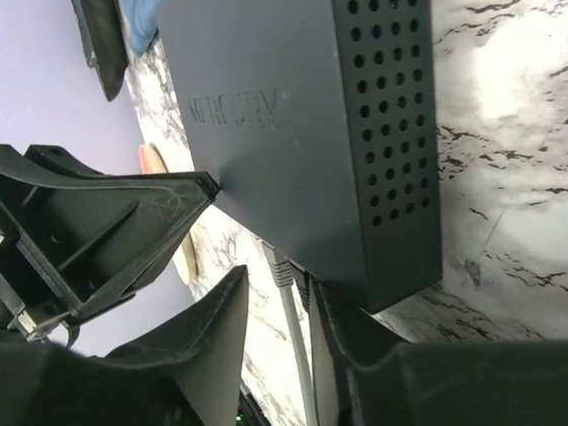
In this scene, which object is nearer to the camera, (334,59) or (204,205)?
(334,59)

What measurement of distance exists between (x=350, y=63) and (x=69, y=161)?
0.20 m

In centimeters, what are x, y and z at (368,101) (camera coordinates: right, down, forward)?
(1.8, -2.3, 8.2)

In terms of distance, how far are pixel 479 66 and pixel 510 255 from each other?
0.04 metres

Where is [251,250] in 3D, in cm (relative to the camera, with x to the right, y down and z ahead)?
(-2.2, 2.6, 26.8)

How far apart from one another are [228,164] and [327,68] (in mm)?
88

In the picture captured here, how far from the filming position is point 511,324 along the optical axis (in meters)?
0.09

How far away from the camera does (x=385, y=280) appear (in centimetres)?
9.6

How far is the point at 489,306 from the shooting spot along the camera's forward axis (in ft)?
0.31

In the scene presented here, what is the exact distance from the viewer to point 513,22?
0.07 m

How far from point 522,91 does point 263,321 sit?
0.832 feet

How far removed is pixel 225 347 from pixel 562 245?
0.246 feet

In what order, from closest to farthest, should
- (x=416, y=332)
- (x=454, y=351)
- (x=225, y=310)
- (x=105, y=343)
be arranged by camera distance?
(x=454, y=351) < (x=225, y=310) < (x=416, y=332) < (x=105, y=343)

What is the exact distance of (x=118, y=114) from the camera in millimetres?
630

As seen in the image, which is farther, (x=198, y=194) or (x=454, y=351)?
(x=198, y=194)

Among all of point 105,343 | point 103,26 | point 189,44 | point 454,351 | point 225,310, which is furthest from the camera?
point 105,343

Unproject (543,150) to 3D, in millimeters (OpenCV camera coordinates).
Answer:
(48, -12, 71)

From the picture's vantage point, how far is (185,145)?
0.36m

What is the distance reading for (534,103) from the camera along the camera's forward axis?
0.07m

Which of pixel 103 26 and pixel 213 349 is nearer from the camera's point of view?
pixel 213 349

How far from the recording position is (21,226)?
0.19m

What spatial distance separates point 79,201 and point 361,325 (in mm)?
162

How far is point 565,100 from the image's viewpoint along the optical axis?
2.58 inches
